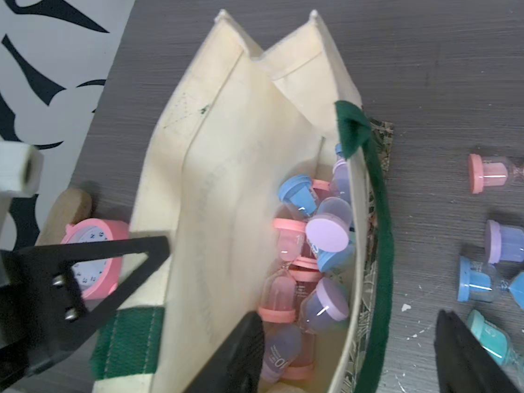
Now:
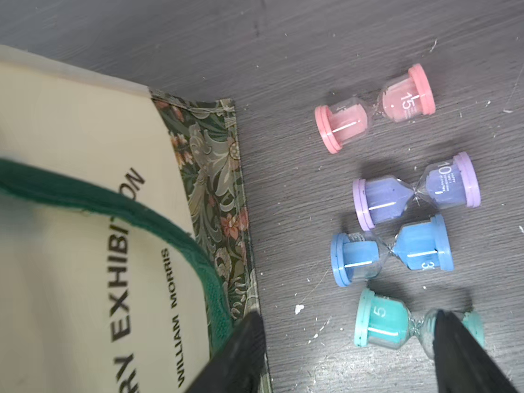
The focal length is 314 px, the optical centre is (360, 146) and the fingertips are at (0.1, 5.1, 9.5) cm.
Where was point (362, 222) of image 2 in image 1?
[492, 255]
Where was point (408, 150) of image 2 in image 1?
out of view
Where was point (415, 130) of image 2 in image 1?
out of view
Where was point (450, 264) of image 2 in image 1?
out of view
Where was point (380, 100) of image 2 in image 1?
out of view
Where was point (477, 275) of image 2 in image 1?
out of view
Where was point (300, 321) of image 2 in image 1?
[404, 318]
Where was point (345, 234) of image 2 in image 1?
[469, 260]
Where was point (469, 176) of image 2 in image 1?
out of view
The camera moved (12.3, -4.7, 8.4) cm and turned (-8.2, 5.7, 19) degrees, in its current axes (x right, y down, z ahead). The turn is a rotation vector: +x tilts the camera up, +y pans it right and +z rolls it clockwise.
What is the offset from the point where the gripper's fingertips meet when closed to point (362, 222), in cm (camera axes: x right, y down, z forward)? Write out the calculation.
Same point in image 1: (492, 255)
Lens distortion: small
With the camera's turn undone = (492, 255) rotated by (8.2, -5.7, -19) degrees = (473, 164)
Shift in x = 473 - 362 = 111 px
Pixels from centre = 473 - 360 = 113 px
Depth = (focal length * move right - pixels from centre * move ahead) / shift = (314 * 12.3 - 113 * 8.4) / 111 = (3862.2 - 949.2) / 111 = 2913 / 111 = 26.2 cm
Right of the camera ~ 0.1 cm
Down from the camera ~ 5.9 cm
From the fingertips = (right, down, depth) - fingertips = (0.1, 5.9, 26.2) - (0.1, 5.1, 9.5) = (0.0, 0.8, 16.7) cm
Would the fingertips close on that exact spot? no
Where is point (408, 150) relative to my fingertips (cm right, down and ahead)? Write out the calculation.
Same point in image 1: out of view, so can't triangulate
Depth by eye ~ 30.3 cm
Right of the camera = (x - centre x) * depth / focal length = (408 - 360) * 30.3 / 314 = 4.6 cm
Down from the camera = (y - centre y) * depth / focal length = (150 - 146) * 30.3 / 314 = 0.4 cm
From the fingertips = (right, down, depth) - fingertips = (4.6, 0.4, 30.3) - (0.1, 5.1, 9.5) = (4.5, -4.7, 20.8) cm
Would the fingertips close on that exact spot? no
